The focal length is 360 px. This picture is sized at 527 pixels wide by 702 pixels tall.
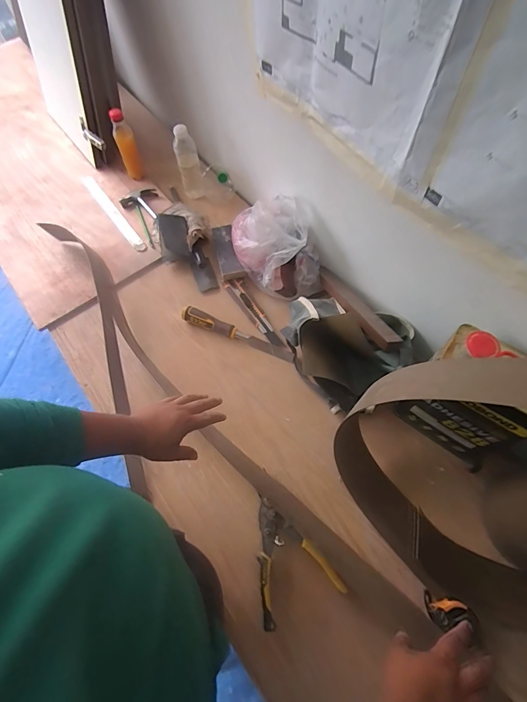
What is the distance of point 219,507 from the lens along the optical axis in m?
0.679

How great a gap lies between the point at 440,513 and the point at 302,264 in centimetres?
57.2

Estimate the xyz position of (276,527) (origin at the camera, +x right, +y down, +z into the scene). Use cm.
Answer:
(2.4, 31.4, 64.0)

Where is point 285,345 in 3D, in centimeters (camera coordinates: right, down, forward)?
(4.8, -1.3, 80.2)

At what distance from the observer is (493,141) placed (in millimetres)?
373

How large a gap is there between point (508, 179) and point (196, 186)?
820 mm

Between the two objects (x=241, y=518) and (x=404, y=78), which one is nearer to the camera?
(x=404, y=78)

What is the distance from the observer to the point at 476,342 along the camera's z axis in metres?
0.495

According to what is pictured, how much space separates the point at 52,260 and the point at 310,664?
3.363 feet

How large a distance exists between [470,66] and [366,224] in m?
0.434

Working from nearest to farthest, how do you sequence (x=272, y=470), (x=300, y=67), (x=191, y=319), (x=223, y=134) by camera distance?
(x=300, y=67) < (x=272, y=470) < (x=191, y=319) < (x=223, y=134)

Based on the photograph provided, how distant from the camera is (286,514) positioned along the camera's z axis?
2.109ft

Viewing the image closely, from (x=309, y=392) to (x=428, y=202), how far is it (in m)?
0.414

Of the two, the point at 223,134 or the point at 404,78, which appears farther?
the point at 223,134

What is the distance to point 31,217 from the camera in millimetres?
1022

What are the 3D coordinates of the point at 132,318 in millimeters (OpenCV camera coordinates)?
(-309, -77, 852)

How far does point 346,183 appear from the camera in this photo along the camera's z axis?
746 mm

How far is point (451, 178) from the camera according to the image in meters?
0.428

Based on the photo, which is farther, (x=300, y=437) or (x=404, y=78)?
(x=300, y=437)

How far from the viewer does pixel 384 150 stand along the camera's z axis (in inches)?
19.04

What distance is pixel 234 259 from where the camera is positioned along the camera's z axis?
0.888 meters

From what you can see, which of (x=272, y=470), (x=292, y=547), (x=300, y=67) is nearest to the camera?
(x=300, y=67)

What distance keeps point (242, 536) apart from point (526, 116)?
2.294 feet
